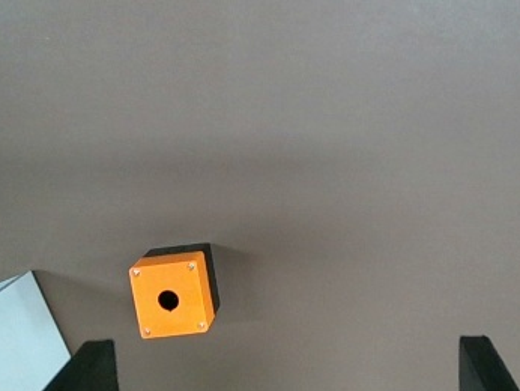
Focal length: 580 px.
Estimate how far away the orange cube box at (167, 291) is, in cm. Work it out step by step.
Real size ~ 8.4 cm
Opposite edges: (133, 295), (215, 286)
Apparent size = sqrt((215 - 133)**2 + (295 - 286)**2) = 82 px
Depth = focal length * real size / apparent size = 580 * 8.4 / 82 = 59.4 cm
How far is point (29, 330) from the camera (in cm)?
61.4
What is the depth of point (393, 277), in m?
0.649
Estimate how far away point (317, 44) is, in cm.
61.8
